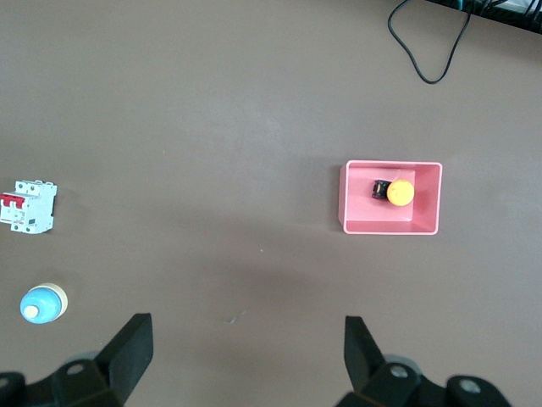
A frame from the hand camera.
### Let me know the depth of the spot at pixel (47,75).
About 51.7cm from the camera.

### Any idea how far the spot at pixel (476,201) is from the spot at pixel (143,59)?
Somewhere around 60.5cm.

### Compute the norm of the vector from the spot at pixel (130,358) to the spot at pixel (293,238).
It comes to 44.2cm.

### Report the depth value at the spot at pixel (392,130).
Around 54.6cm.

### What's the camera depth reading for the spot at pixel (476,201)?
The spot at pixel (476,201) sits about 56.4cm away.

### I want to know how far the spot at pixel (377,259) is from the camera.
It's 56.9cm away.

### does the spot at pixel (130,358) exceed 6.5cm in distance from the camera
yes

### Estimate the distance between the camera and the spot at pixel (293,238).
The camera is 56.0cm from the spot at pixel (293,238).

